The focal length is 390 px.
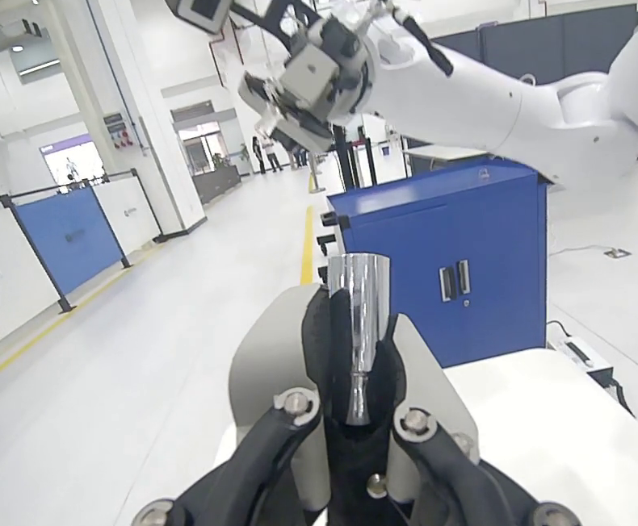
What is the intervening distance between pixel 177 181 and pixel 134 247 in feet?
4.24

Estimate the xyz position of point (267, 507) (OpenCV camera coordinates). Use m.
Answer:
(-0.010, 0.046, 0.068)

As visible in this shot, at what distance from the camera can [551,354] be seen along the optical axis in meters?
0.61

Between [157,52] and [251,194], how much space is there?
2772 mm

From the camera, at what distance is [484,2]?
21.939 ft

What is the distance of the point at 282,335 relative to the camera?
0.335 ft

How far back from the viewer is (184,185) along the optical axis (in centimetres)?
637.4

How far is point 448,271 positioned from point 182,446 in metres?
1.28

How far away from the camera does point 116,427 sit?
1.82 m

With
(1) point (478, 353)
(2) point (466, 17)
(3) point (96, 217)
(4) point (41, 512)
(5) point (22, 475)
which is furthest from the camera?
(2) point (466, 17)

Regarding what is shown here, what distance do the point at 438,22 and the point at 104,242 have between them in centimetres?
610.9

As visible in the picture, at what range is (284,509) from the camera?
7.5 cm

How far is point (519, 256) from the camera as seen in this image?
1177 mm

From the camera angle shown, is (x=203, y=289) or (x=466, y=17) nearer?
(x=203, y=289)

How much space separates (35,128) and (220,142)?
2.82 m

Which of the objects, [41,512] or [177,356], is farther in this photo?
[177,356]

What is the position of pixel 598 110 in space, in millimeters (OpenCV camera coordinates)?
(313, -175, 424)

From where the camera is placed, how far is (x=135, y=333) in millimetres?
2987

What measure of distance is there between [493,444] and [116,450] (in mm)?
1734

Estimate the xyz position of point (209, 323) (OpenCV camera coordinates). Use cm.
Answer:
(-77.5, 42.8, 279.9)

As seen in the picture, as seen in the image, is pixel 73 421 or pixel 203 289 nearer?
pixel 73 421

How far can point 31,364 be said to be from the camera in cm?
289.2

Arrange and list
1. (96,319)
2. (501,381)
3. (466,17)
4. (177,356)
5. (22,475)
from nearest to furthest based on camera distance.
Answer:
(501,381) → (22,475) → (177,356) → (96,319) → (466,17)
